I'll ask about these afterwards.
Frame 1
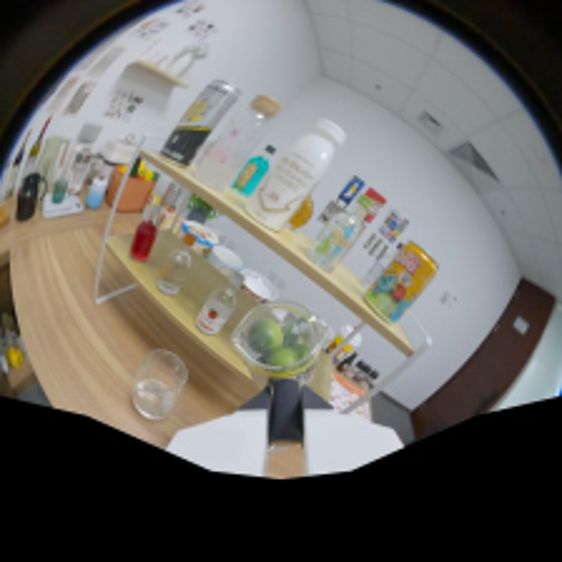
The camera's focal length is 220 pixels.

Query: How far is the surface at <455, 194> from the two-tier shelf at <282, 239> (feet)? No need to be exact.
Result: 8
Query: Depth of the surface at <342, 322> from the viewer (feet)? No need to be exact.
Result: 7
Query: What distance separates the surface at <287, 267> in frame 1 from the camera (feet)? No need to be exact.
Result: 7
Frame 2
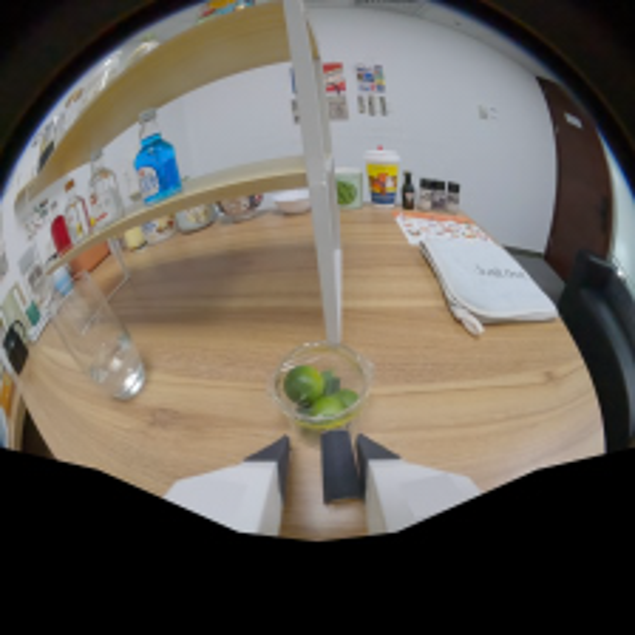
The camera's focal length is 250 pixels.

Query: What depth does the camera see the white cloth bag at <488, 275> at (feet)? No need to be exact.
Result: 1
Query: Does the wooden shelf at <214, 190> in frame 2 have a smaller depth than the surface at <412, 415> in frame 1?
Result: yes
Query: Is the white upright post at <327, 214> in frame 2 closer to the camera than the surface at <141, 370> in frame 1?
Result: yes
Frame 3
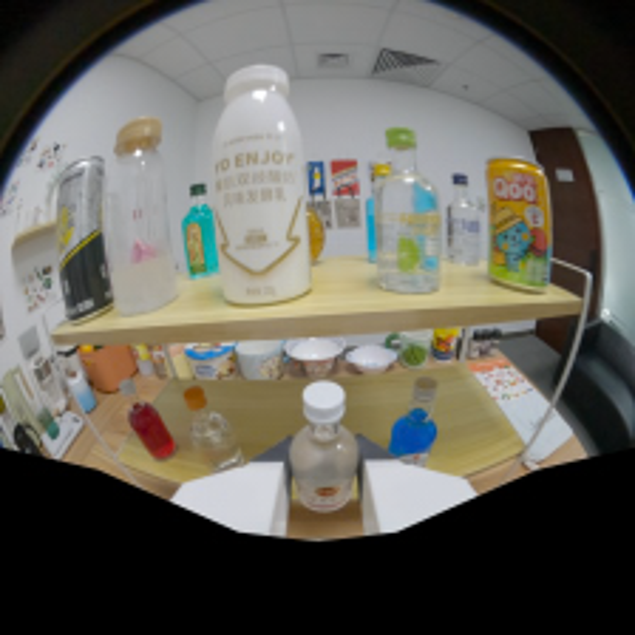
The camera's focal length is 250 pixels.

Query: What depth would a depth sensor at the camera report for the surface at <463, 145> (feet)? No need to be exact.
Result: 5
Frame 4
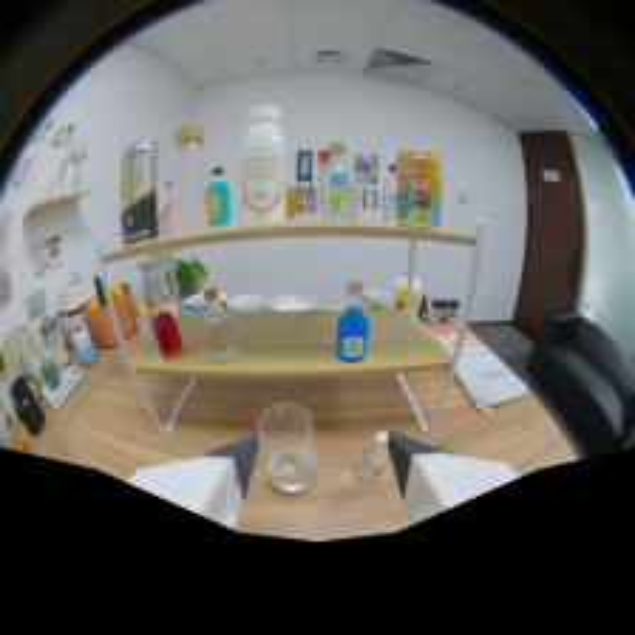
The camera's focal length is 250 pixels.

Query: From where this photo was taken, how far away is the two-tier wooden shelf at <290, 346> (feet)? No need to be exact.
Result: 1
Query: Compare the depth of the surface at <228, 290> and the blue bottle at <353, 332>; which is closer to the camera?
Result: blue bottle at <353, 332>
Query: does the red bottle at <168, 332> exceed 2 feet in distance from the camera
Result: no
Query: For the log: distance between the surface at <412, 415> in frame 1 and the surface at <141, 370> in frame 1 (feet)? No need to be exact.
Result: 11
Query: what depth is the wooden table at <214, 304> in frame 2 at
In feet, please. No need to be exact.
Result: 1
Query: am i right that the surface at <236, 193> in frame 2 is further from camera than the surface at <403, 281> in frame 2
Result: no
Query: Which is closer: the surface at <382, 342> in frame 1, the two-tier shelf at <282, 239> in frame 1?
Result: two-tier shelf at <282, 239> in frame 1
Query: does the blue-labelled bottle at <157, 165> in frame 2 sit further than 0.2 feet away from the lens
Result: yes
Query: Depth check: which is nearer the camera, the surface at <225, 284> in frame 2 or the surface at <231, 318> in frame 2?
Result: surface at <231, 318> in frame 2
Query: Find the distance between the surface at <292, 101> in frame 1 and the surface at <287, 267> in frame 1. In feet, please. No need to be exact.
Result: 6
